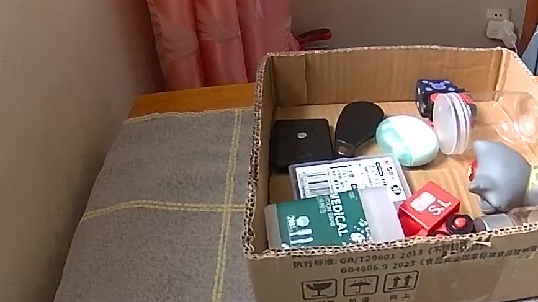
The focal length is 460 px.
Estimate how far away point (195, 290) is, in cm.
32.7
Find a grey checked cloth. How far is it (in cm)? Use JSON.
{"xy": [161, 183], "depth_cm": 40.0}
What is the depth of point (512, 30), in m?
1.21
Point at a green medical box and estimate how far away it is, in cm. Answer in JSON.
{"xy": [322, 224], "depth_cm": 28.7}
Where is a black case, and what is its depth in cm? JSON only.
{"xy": [301, 140], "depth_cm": 39.9}
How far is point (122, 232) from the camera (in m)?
0.36
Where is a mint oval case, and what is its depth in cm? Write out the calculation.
Pixel: (407, 140)
Edge pixels: (375, 141), (438, 141)
Apparent size = 438 - 375 = 63 px
Physical size ≈ 5.4 cm
Distance = focal length × physical size / apparent size = 460 × 5.4 / 63 = 39.4 cm
